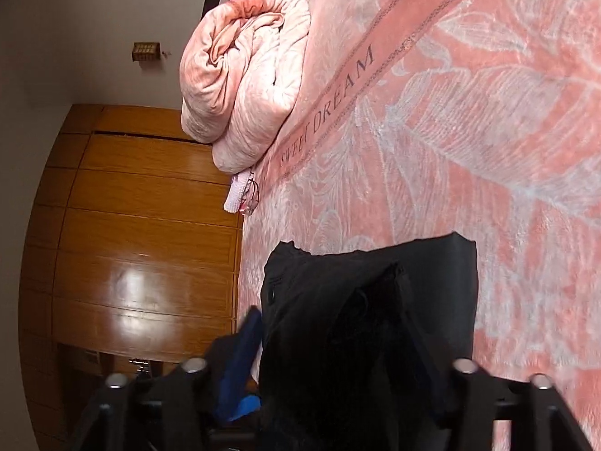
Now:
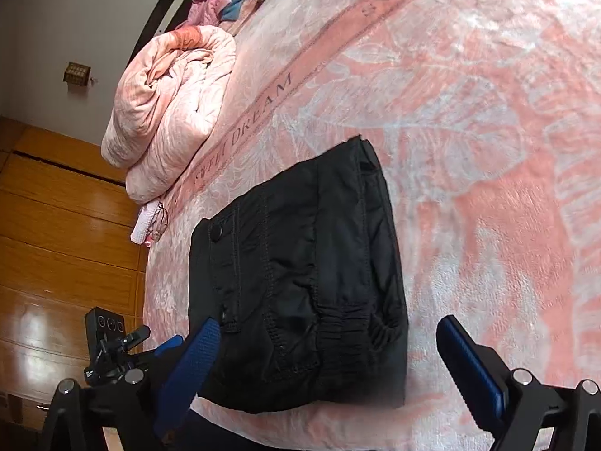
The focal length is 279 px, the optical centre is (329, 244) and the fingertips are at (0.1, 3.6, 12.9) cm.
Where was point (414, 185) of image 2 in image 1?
[535, 318]
